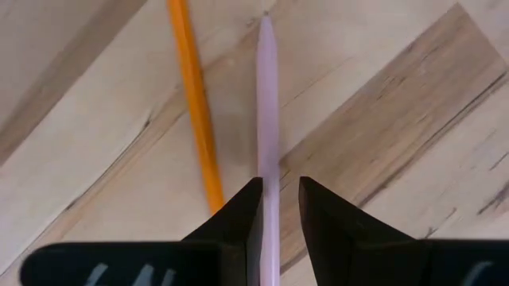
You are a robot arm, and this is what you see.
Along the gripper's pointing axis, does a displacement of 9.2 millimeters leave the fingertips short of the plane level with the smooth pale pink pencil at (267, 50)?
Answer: Yes
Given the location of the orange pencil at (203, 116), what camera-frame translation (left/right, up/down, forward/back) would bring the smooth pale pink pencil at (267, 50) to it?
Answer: 28 millimeters left; 27 millimeters down; 5 millimeters forward
